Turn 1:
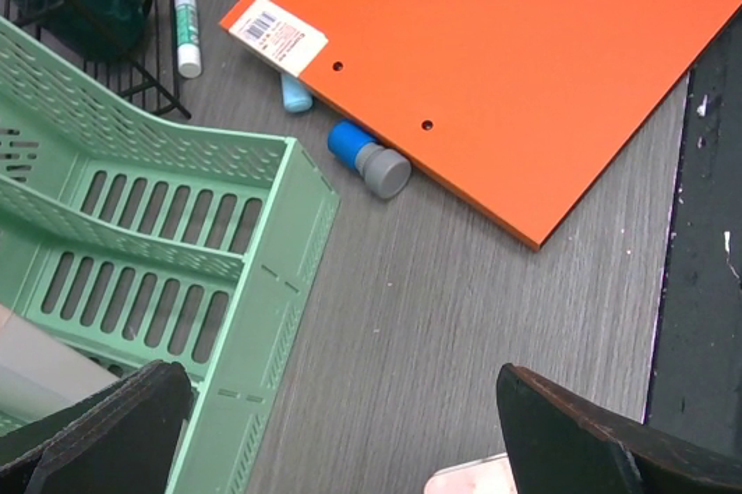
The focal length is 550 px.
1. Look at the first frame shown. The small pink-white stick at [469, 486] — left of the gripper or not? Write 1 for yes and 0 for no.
0
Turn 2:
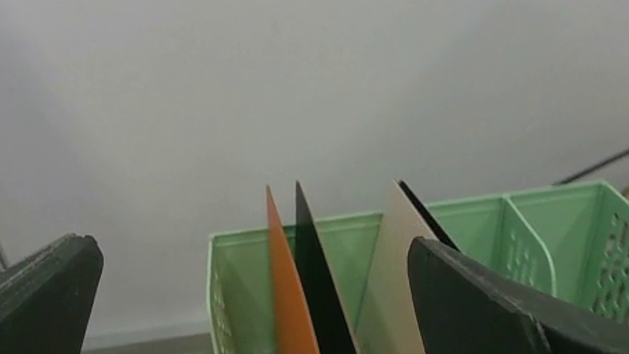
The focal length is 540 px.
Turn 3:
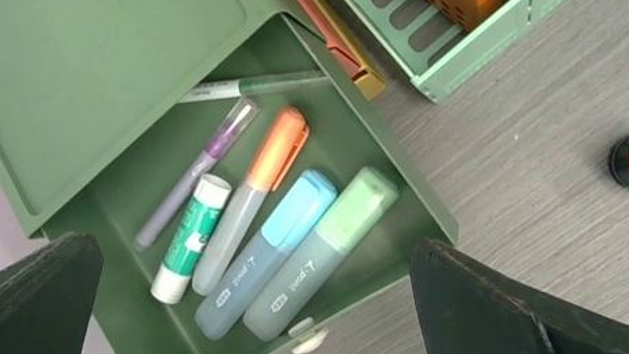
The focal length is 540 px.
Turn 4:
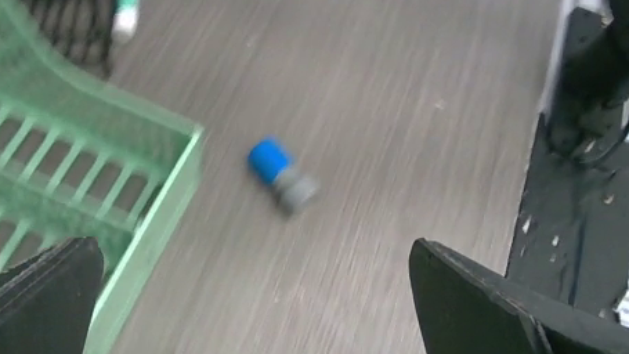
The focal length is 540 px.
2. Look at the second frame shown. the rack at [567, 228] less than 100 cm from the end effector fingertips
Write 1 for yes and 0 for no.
1
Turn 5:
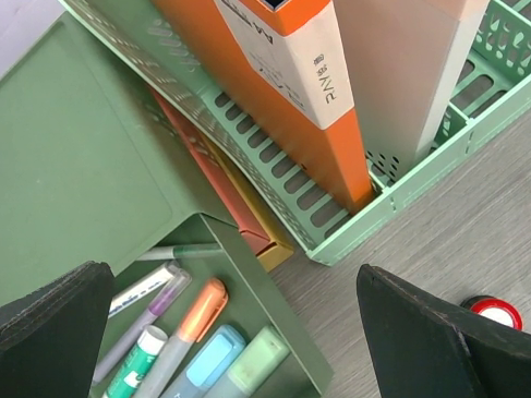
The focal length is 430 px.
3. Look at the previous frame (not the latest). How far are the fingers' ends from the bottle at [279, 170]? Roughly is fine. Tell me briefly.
Distance from the fingertips to the bottle at [279, 170]: 30 cm.
